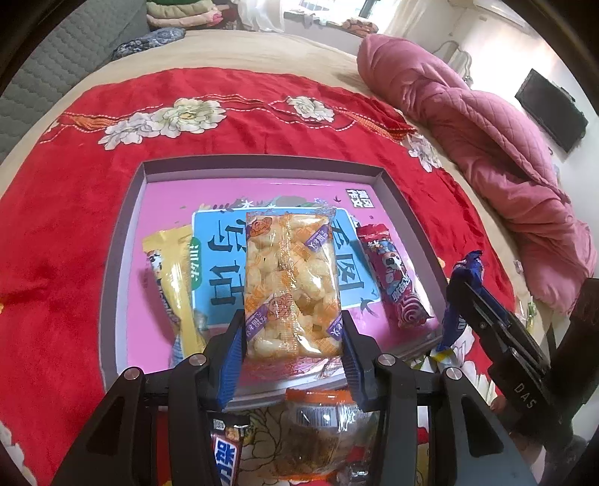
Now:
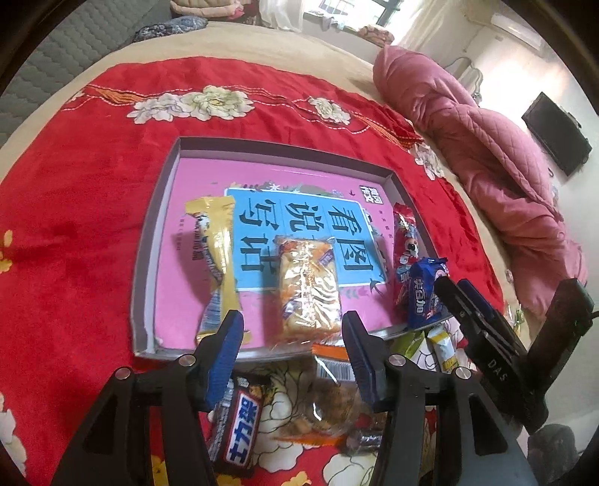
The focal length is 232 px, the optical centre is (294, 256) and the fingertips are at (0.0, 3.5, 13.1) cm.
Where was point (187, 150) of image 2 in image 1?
[154, 174]
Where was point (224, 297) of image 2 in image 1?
[183, 343]
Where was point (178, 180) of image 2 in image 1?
[145, 209]
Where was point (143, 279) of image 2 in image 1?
[110, 321]
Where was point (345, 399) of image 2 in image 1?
[326, 444]
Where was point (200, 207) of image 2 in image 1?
[157, 243]
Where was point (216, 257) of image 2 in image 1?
[171, 301]
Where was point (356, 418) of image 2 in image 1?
[343, 457]
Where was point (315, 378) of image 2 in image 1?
[292, 424]
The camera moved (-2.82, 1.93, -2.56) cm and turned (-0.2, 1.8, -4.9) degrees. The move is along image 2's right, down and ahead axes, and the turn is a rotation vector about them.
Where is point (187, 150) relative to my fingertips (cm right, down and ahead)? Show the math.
Match in image 1: (154, 174)
Lens distortion: too large to triangulate
Estimated depth ≈ 22.9 cm
Right of the camera ≈ -12.5 cm
Down from the camera ≈ -12.3 cm
Offset = (right, down, depth) - fingertips = (-12.5, -12.3, 22.9) - (0.0, 3.5, 13.1) = (-12.5, -15.8, 9.8) cm
If I closed now, would that point be between the fingertips? no
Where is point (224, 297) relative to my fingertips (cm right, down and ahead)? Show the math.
Match in image 1: (183, 343)
Lens distortion: too large to triangulate
Estimated depth ≈ 14.6 cm
Right of the camera ≈ -4.7 cm
Down from the camera ≈ 2.7 cm
Offset = (right, down, depth) - fingertips = (-4.7, 2.7, 14.6) - (0.0, 3.5, 13.1) = (-4.7, -0.8, 1.5) cm
If I closed now, would that point be between the fingertips? no
